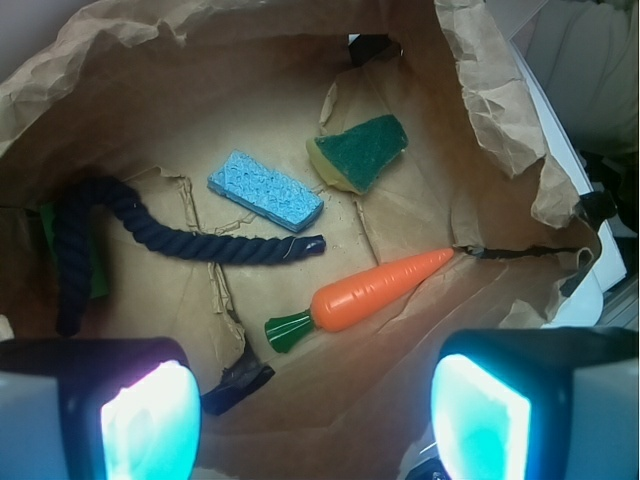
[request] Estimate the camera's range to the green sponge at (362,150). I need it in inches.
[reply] 7.6
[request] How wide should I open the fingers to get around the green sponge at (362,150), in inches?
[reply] 1.4
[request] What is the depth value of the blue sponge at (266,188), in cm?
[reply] 20.6
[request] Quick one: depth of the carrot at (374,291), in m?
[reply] 0.204
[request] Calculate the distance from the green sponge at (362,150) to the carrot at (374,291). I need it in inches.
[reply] 3.4
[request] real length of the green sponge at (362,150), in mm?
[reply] 58
